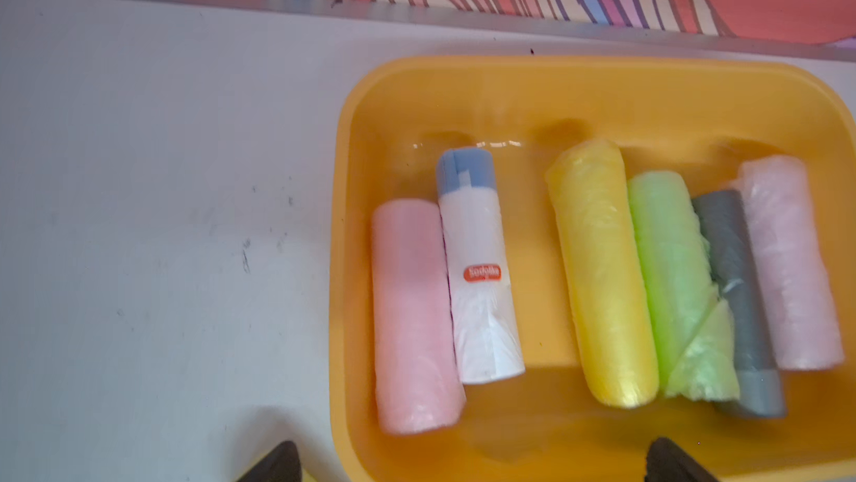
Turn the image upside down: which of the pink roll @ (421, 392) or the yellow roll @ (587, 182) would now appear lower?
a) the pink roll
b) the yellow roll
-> b
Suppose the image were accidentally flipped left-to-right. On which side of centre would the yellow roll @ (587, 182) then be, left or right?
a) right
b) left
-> b
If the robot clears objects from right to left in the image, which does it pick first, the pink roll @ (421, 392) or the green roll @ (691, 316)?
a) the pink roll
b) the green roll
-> b
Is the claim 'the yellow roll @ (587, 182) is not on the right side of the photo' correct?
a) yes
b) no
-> b
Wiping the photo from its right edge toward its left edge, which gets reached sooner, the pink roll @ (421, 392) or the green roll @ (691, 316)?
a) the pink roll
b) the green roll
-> b
